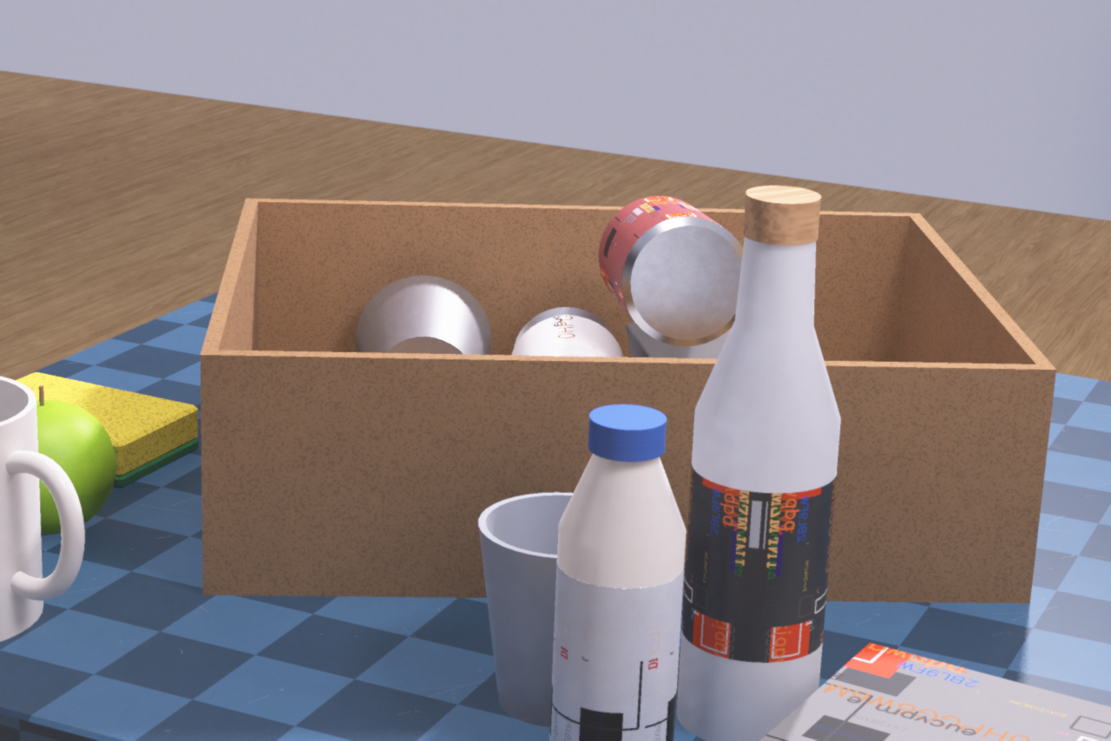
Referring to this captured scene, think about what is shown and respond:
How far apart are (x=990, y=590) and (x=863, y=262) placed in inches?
11.99

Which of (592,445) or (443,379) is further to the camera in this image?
(443,379)

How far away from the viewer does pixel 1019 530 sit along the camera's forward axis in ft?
3.552

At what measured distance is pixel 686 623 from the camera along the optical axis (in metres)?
0.944

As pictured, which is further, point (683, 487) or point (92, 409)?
point (92, 409)

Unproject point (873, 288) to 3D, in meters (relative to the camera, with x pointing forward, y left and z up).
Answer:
(1.347, -0.191, 0.049)

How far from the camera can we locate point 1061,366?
14.110ft

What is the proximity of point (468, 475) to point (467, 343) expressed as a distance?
210 mm

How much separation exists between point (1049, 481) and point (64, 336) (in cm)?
322.3

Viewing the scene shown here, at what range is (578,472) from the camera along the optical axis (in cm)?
105.9

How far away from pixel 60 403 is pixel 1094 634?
51.8 cm

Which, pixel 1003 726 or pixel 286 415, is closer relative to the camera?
pixel 1003 726

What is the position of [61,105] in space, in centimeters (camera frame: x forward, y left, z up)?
(625.3, 137.7, 73.8)

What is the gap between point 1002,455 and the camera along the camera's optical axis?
42.11 inches

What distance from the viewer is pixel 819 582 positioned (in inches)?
36.58

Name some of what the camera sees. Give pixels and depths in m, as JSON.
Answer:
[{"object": "bottle", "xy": [761, 490], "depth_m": 0.903}, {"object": "mug", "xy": [24, 515], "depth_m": 1.008}]

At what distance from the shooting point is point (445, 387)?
1.042 m

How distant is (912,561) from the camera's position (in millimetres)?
1084
